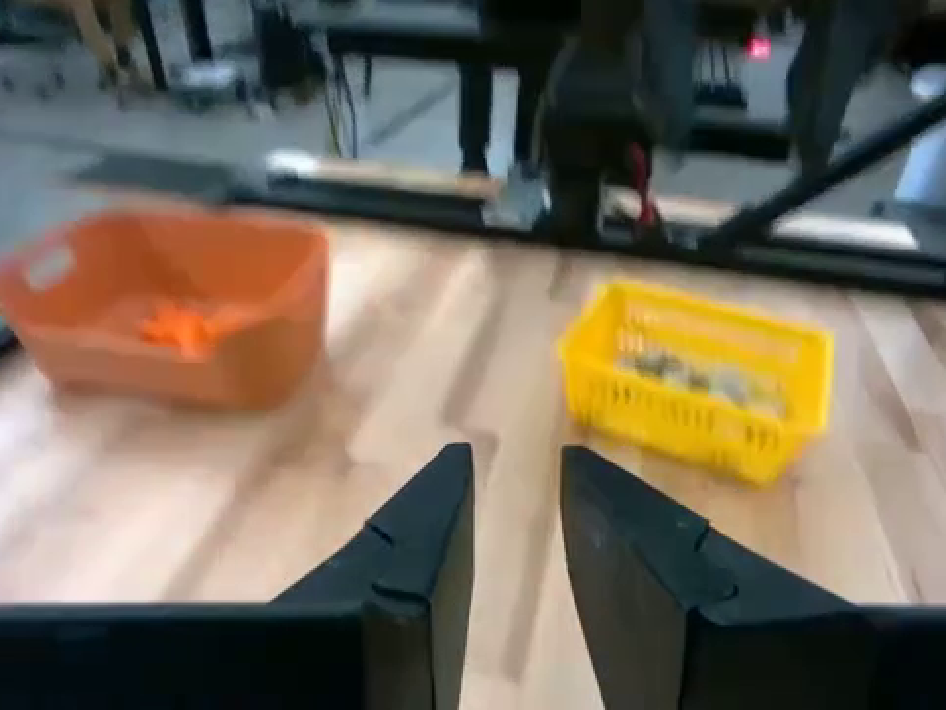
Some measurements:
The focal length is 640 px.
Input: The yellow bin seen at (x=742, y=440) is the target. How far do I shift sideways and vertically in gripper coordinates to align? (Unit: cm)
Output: right 14.7, then down 10.9
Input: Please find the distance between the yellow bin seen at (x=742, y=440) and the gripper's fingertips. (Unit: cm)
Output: 29.0
